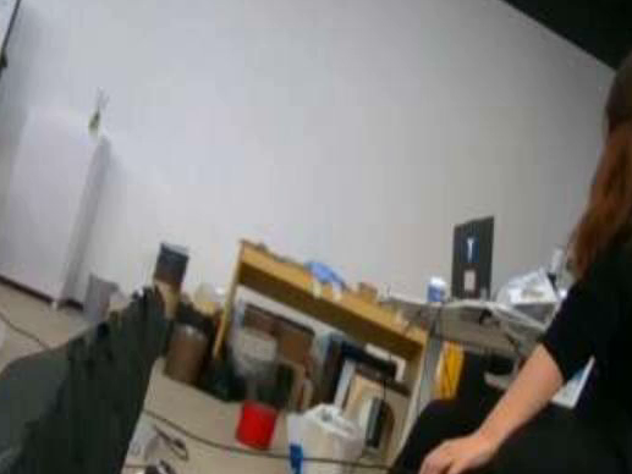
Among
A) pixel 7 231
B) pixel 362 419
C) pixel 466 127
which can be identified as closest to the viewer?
pixel 362 419

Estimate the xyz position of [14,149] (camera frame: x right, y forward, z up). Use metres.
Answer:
(-2.306, 4.833, 0.491)

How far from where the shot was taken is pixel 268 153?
511.9 centimetres

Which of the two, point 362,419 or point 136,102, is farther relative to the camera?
point 136,102

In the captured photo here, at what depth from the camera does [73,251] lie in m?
4.624

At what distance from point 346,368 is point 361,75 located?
211.1 centimetres

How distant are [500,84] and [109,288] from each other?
3629 mm

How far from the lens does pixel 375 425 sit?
2886mm

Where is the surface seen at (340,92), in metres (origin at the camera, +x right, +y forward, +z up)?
(0.228, 5.235, 0.928)

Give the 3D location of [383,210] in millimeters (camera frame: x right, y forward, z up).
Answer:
(602, 5220, 169)

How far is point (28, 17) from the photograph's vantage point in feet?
16.125

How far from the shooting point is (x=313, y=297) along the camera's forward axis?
4.135 meters

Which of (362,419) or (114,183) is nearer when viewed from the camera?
(362,419)

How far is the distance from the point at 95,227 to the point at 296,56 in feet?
6.382

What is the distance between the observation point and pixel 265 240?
506.5 centimetres

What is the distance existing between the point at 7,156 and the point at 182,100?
4.443 ft

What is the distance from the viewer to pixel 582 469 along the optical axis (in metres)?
1.039

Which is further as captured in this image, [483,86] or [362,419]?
[483,86]

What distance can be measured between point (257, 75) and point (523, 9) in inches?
98.89

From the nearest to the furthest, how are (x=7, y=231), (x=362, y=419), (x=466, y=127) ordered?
(x=362, y=419) → (x=7, y=231) → (x=466, y=127)

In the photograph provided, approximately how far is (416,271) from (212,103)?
2.031 m

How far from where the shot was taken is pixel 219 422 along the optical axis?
3166 millimetres

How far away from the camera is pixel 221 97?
5091 mm
